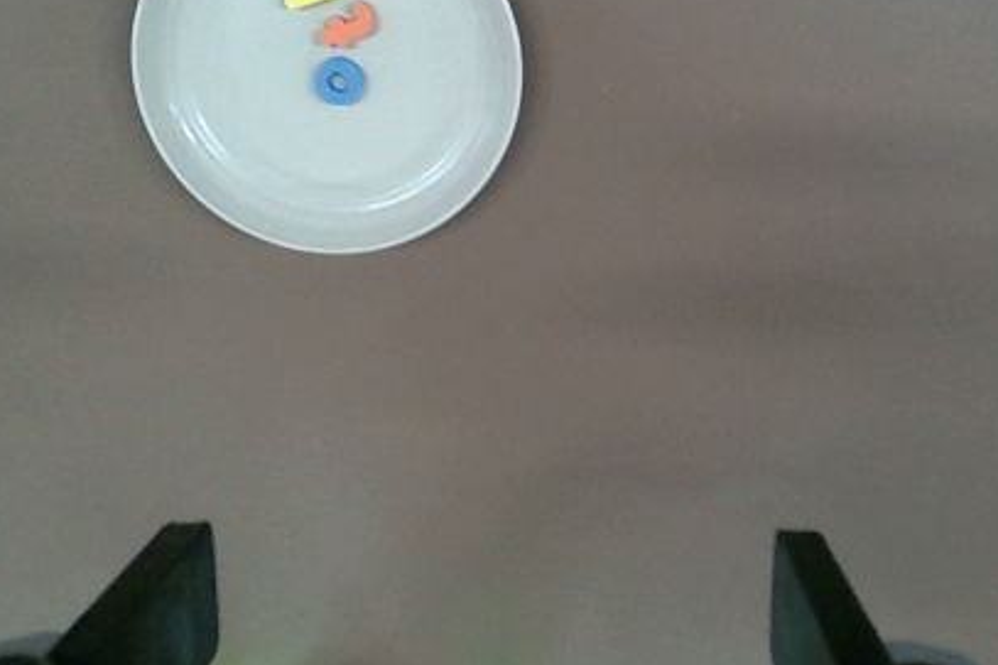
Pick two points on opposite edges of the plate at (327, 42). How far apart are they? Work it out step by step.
True size ≈ 19.8 cm
Edges: (133, 63), (521, 63)
Apparent size = 521 - 133 = 388 px
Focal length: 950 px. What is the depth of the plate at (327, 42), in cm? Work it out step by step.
Distance = focal length * true size / apparent size = 950 * 19.8 / 388 = 48.5 cm
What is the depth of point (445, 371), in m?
0.581
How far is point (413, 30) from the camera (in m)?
0.507
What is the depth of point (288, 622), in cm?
63.2
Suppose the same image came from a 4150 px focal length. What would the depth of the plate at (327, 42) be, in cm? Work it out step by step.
Distance = focal length * true size / apparent size = 4150 * 19.8 / 388 = 211.8 cm
